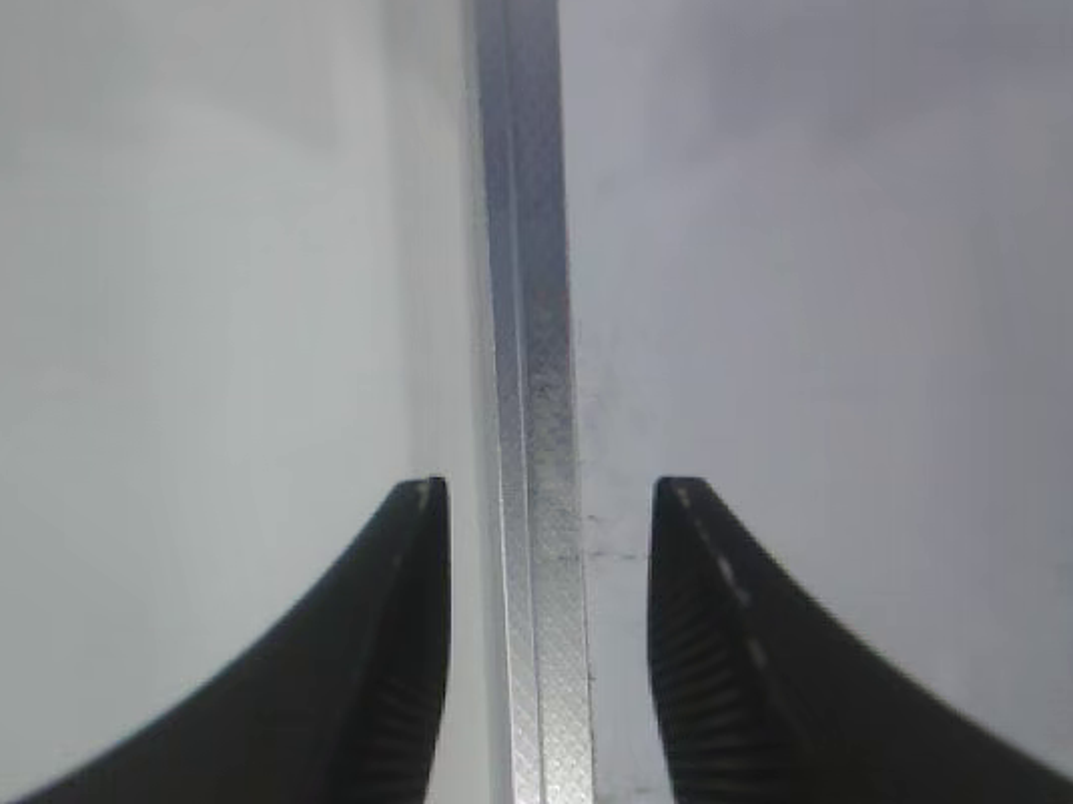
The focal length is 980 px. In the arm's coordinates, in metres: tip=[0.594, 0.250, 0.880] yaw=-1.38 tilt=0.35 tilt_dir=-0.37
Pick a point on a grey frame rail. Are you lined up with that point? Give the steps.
Grey frame rail: at (530, 343)
Spot straight below the gripper: (472, 438)
Gap right in the image ≈ 0.012 m
Gap up in the image ≈ 0.019 m
Image right, in the arm's axes = (cos(yaw), sin(yaw)) = (cos(-1.38), sin(-1.38)) = (0.190, -0.982)
Image up, in the arm's axes = (-sin(yaw), cos(yaw)) = (0.982, 0.190)
Move = gap right × image right + gap up × image up = 0.012 × (0.190, -0.982) + 0.019 × (0.982, 0.190) = (0.021, -0.008) m
Target = tip + move = (0.594, 0.250) + (0.021, -0.008) = (0.615, 0.242) m
Length of the move = √(0.021² + (-0.008)²) = 0.022 m
Lined up (within 0.02 m)? 0.022 ≥ 0.02, so no
